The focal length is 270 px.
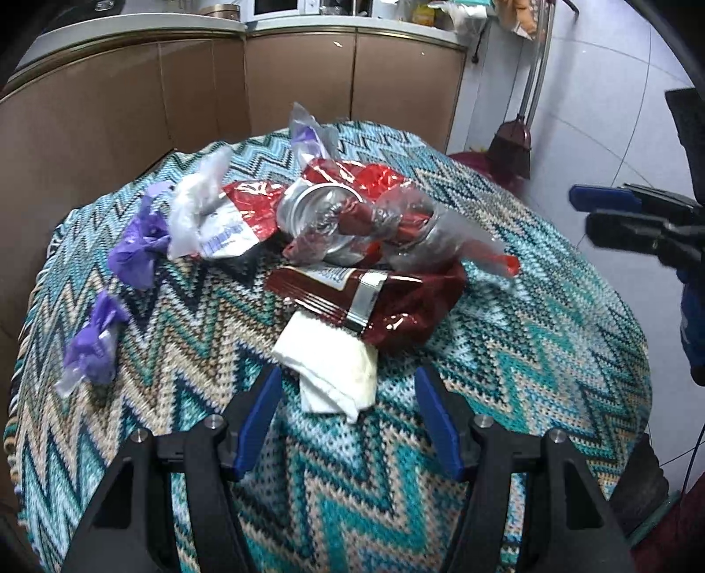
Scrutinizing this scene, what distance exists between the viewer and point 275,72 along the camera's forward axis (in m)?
0.79

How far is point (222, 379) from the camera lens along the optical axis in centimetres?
13.1

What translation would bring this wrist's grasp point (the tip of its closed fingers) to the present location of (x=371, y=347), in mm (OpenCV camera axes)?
(11, -9, 3)

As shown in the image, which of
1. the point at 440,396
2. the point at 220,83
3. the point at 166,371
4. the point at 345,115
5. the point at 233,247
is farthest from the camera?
the point at 345,115

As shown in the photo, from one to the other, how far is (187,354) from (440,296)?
0.14m

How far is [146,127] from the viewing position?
0.37 metres

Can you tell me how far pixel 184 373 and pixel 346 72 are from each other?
1164mm

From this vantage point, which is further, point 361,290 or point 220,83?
point 220,83

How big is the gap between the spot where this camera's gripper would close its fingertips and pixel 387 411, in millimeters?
31

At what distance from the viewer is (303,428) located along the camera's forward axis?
0.393 feet

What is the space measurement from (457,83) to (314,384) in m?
1.26

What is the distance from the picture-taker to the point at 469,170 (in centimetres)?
33.0

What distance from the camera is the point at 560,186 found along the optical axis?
0.56 m

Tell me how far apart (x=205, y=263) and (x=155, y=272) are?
0.04m

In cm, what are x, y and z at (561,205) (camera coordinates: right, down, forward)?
(61.4, -26.4, 56.8)

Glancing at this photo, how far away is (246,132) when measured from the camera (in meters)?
0.95

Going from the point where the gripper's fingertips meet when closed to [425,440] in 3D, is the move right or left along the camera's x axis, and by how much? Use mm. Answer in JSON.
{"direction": "right", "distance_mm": 39}

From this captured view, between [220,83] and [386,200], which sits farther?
[220,83]

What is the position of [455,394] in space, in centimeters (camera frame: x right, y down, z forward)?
(4.1, 3.7, 9.2)

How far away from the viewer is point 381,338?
12.6cm

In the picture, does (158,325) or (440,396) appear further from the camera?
(158,325)

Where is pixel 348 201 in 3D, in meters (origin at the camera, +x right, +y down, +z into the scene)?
(0.000, -0.050, 0.135)

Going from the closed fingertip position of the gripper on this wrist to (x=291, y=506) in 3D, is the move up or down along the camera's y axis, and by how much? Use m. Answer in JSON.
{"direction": "down", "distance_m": 0.061}

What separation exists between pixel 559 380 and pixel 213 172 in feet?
0.98

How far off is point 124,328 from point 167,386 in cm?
6.4

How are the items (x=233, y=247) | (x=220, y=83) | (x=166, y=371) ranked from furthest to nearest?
1. (x=220, y=83)
2. (x=233, y=247)
3. (x=166, y=371)

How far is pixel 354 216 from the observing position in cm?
13.1
